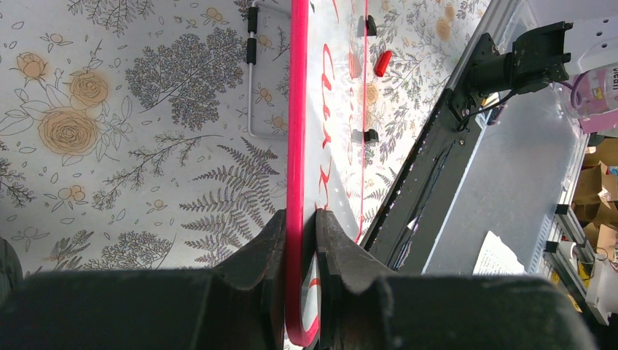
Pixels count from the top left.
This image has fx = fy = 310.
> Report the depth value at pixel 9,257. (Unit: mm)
Approx. 202 millimetres
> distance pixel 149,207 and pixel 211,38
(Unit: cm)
Approx. 18.3 centimetres
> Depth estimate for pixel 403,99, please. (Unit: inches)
Approx. 19.1 inches
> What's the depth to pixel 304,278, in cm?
Approx. 11.6 centimetres
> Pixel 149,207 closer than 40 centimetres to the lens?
Yes
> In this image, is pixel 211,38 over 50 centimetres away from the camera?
No
